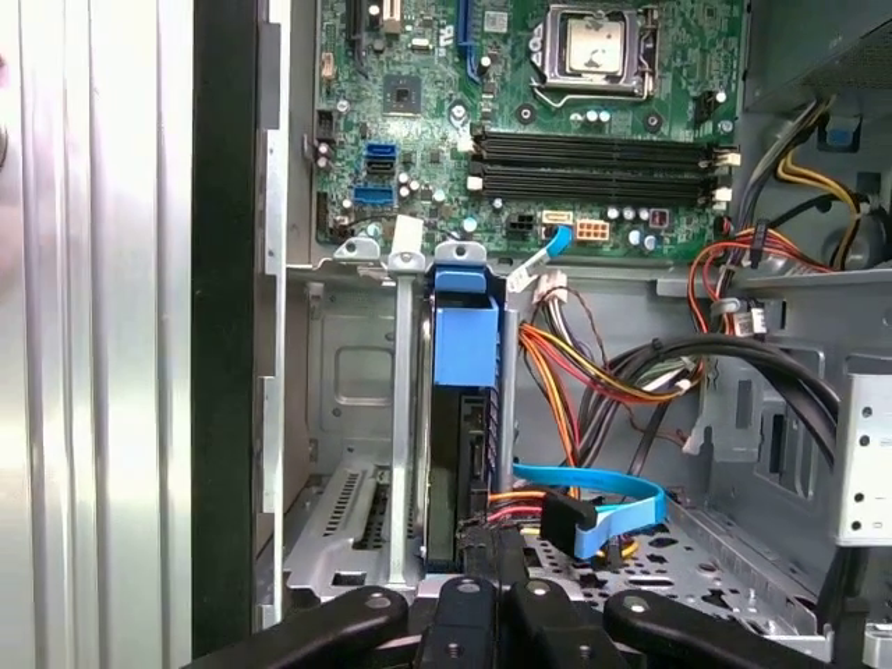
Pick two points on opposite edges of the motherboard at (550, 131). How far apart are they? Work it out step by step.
Real size ≈ 24.9 cm
Edges: (315, 131), (733, 131)
Size in the image = 733 - 315 = 418 px
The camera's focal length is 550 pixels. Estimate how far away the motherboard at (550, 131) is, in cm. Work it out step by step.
Distance = focal length · real size / size in the image = 550 · 24.9 / 418 = 32.8 cm
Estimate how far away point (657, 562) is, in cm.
27.4
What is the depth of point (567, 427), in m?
0.277
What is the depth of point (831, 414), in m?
0.228
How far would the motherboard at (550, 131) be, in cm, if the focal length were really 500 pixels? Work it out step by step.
Distance = focal length · real size / size in the image = 500 · 24.9 / 418 = 29.8 cm
